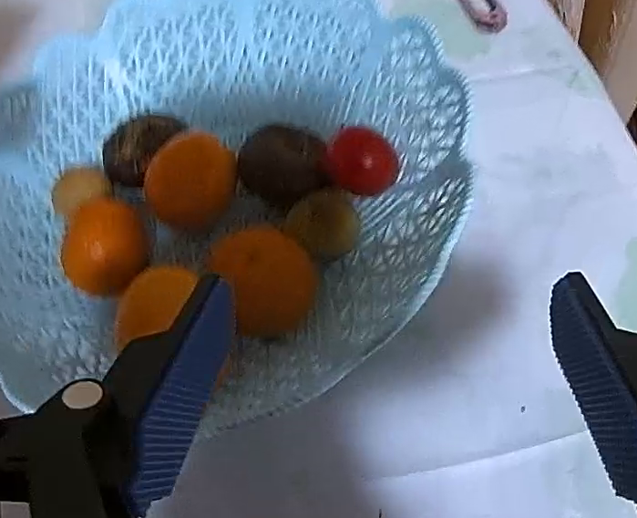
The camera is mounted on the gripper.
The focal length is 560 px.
Query: depth of the light blue lattice basket seen at (248, 36)
Result: approximately 10.0 inches
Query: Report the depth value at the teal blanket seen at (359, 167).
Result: not in this picture
Query: I want to know how far the spot at pixel (180, 35) is from the spot at pixel (225, 38).
Result: approximately 0.9 inches
Query: Point to a red fruit.
Result: (362, 158)
